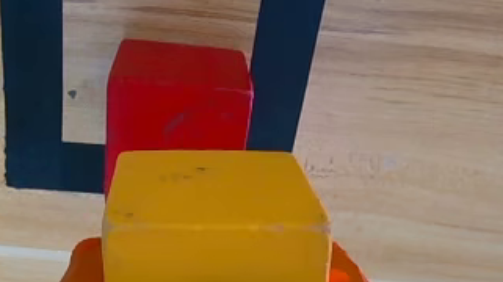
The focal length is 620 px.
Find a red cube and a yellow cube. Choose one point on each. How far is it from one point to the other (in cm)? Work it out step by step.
Red cube: at (179, 108), depth: about 16.7 cm
Yellow cube: at (215, 257), depth: about 11.4 cm
Offset across the image: about 3.8 cm
Depth offset = 16.7 - 11.4 = 5.3 cm
Total distance = sqrt(offset across the image^2 + depth offset^2) = sqrt(3.8^2 + 5.3^2) = 6.5 cm
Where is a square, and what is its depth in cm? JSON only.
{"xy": [30, 25], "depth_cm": 19.8}
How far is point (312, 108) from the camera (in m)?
0.211
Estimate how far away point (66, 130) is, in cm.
21.7
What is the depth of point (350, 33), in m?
0.198
